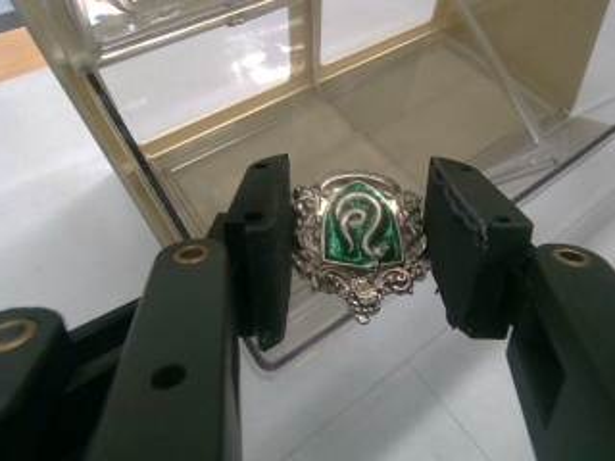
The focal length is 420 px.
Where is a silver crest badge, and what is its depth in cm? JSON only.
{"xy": [360, 260], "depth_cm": 8.5}
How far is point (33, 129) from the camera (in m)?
0.253
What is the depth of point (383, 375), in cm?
18.3
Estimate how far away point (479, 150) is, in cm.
25.8
